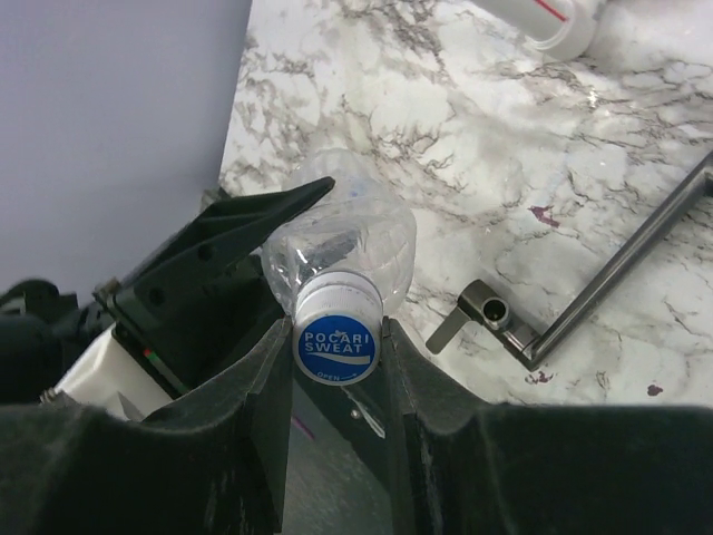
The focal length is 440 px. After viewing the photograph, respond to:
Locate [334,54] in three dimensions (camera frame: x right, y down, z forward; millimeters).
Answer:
(-29, -251, 503)

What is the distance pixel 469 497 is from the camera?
0.038 m

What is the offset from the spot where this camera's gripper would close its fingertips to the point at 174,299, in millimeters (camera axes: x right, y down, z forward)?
(-79, -6, 51)

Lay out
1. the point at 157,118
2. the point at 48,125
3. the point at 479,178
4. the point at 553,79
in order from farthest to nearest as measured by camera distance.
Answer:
the point at 157,118 > the point at 48,125 > the point at 479,178 > the point at 553,79

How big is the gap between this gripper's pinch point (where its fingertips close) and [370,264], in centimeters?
3.5

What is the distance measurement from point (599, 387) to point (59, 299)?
0.397 metres

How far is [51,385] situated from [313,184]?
0.174 m

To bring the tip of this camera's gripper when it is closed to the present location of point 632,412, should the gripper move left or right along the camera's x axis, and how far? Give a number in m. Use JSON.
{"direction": "right", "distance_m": 0.027}

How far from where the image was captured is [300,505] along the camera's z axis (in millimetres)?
643

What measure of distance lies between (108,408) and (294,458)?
0.377 ft

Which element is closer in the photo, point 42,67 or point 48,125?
point 42,67

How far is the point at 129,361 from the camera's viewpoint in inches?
7.88

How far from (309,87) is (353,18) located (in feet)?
0.329

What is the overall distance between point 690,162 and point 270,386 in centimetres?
30.8

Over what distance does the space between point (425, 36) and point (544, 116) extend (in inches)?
5.88

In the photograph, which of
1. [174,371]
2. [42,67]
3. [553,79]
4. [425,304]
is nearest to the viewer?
[174,371]

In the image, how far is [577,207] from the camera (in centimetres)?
32.7

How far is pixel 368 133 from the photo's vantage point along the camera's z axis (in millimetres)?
476

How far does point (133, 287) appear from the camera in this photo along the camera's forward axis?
18.8cm

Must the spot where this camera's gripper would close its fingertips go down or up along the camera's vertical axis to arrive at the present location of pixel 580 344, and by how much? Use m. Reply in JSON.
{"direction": "down", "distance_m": 0.038}

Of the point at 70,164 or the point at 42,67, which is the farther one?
the point at 70,164

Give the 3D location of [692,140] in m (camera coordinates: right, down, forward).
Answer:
(0.211, -0.082, 0.273)

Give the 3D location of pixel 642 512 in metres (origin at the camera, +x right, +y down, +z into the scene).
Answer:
(0.019, 0.016, 0.029)

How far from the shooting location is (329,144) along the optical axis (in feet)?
1.719

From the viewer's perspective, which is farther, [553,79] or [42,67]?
[42,67]

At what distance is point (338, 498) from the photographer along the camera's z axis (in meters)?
0.574

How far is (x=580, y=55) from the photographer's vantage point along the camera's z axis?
0.315m
